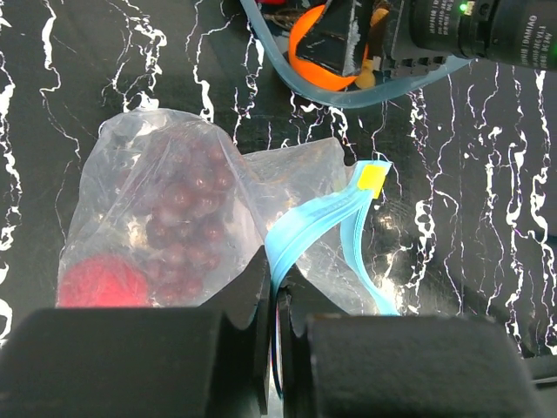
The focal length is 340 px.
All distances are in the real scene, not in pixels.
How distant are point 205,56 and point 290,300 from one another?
321mm

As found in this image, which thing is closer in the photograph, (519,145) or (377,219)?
(377,219)

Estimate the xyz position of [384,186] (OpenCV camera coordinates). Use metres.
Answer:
(0.118, -0.029, 0.385)

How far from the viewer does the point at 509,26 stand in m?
0.188

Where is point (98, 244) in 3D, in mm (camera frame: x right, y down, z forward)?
(-176, 31, 328)

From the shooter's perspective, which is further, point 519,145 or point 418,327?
point 519,145

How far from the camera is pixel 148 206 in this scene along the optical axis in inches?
13.50

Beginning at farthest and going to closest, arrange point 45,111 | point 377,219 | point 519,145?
point 519,145 → point 377,219 → point 45,111

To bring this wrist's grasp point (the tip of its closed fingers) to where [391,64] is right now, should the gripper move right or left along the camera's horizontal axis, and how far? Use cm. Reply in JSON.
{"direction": "right", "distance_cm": 8.4}

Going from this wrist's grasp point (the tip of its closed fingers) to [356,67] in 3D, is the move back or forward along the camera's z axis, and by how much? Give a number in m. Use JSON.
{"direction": "forward", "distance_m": 0.108}

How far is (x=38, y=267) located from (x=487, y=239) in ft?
1.605

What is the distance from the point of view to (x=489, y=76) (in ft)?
1.379

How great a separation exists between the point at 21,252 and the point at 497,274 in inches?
20.41

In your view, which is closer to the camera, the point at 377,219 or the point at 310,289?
the point at 310,289

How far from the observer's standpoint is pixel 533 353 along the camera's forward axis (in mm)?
428

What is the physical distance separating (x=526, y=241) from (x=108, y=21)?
54.0 centimetres

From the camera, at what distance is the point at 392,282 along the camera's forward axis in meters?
0.386

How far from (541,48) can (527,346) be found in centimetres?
39.7

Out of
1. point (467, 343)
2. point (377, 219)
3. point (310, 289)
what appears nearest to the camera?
point (467, 343)

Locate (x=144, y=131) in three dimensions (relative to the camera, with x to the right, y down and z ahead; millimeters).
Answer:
(-133, -79, 334)

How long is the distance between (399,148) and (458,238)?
0.131 m

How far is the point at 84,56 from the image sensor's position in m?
0.316

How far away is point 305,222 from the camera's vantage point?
0.138 meters

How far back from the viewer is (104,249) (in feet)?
1.089

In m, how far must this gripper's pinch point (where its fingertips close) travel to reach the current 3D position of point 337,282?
0.242

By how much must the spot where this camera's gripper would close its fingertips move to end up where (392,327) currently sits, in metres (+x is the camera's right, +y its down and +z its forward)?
(0.013, -0.008, -0.116)

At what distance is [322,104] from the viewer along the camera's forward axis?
366 mm
